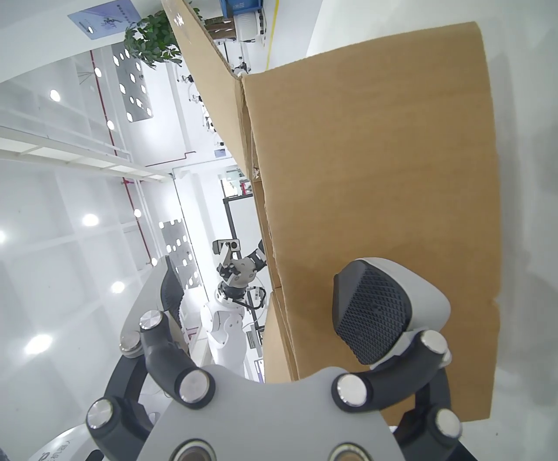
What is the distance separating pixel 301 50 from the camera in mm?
1914

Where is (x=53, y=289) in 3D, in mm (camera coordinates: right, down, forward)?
(-3694, 900, 3387)

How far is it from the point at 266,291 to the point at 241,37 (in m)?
3.558

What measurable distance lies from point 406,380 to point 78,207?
570.9cm

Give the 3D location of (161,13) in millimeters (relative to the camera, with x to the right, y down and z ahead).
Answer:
(-1392, -2747, 2366)

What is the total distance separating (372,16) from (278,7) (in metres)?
3.027

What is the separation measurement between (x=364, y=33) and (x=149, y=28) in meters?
3.541

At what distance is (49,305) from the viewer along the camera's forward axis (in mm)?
3273

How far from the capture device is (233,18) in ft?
8.623

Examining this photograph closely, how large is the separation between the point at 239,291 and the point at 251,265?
0.220ft

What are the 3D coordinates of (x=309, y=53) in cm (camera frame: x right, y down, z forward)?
(7.1, -36.5, 40.4)

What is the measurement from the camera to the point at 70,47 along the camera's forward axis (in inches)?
96.47

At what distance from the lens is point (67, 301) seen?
358.3cm

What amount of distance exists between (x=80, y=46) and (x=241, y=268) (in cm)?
417.0

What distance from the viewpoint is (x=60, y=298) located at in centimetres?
346.8

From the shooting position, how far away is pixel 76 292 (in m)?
3.764

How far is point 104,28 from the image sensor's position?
239.9 centimetres

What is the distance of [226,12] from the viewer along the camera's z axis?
2.485 meters
